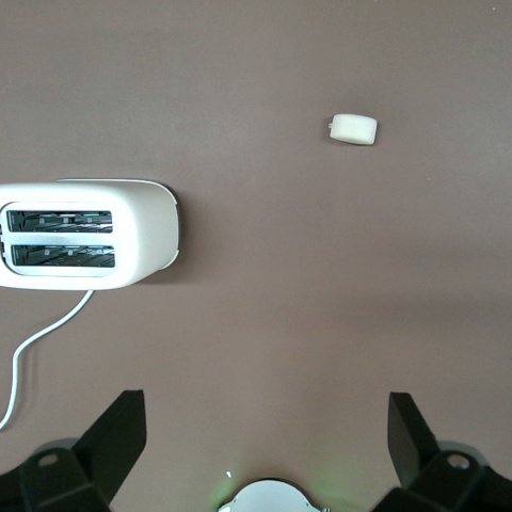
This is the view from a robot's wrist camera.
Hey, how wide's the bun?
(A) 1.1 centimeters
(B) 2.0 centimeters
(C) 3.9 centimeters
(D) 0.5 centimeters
(C)
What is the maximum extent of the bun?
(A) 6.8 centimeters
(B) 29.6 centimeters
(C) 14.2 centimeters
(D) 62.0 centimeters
(A)
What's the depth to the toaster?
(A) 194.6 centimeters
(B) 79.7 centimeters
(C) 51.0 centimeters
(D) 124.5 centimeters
(C)
